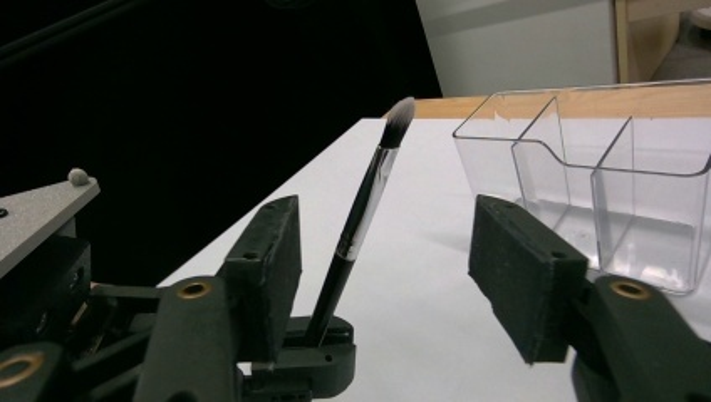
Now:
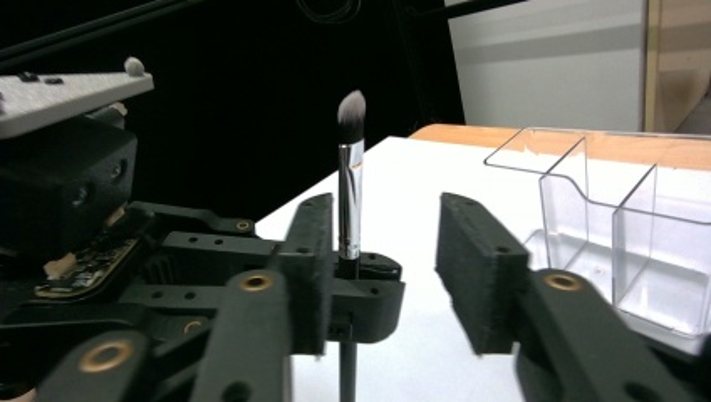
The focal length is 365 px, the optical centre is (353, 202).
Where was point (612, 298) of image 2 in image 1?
[600, 263]
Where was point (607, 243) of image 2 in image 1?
[589, 205]
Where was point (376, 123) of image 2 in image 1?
[349, 106]
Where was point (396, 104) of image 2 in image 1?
[371, 84]
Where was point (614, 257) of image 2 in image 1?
[597, 218]
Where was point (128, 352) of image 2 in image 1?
on the gripper
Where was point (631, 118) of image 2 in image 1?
[605, 71]
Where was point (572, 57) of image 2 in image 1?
[542, 16]
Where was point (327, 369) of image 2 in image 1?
hidden
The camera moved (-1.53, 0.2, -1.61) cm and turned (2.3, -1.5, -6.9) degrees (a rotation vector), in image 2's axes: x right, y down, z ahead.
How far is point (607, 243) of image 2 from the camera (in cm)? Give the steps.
Match in image 1: (589, 205)
Lens distortion: small
With the camera's turn undone = (589, 205) rotated by (-2.3, 1.5, 6.9) degrees = (600, 249)
Parallax in x = 600 − 607 = -7 px, too small to triangulate
Estimated depth ≈ 21.5 cm
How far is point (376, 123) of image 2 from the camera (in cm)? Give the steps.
Match in image 1: (349, 106)
Lens distortion: small
With the camera's turn undone = (349, 106) rotated by (-2.3, 1.5, 6.9) degrees = (369, 122)
Parallax in x = 369 − 376 = -7 px, too small to triangulate
Estimated depth ≈ 161.4 cm
